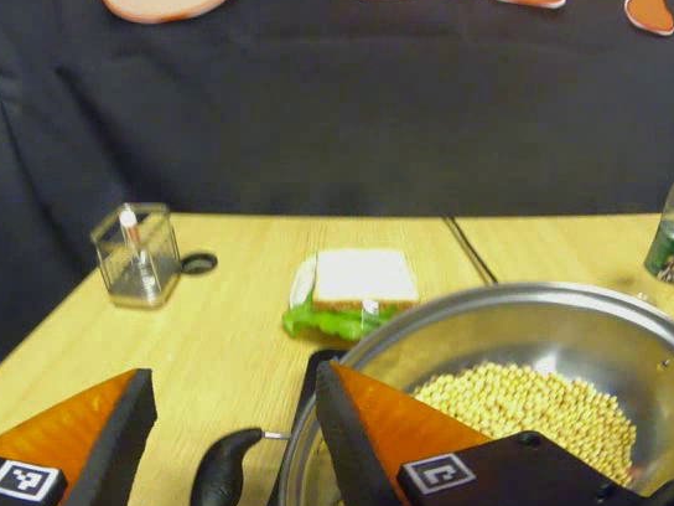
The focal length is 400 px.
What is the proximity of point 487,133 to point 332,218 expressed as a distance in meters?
0.289

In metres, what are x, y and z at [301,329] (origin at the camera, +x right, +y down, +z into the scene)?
(-0.035, 0.093, 0.422)

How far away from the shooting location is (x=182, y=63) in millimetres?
486

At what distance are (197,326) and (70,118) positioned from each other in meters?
0.483

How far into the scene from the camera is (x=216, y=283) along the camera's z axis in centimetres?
49.1

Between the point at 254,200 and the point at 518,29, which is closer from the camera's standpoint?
the point at 518,29

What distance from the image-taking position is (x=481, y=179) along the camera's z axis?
0.594 m

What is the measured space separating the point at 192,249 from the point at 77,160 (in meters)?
0.315

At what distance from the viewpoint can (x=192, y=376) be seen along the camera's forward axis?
13.95 inches

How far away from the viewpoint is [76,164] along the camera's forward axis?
0.592 meters

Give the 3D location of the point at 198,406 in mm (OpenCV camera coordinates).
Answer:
(-113, 163, 323)

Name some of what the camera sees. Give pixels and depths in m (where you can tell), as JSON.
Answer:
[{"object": "worktop", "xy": [196, 329], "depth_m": 0.416}, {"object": "beans", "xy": [530, 422]}, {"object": "black handle", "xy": [218, 488]}]

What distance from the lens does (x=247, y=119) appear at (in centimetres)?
54.6

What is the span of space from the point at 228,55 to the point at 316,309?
408 mm

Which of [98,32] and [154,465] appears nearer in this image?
[154,465]

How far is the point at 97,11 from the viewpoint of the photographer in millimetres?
418

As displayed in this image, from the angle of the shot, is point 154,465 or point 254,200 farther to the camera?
point 254,200

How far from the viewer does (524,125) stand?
53.1cm
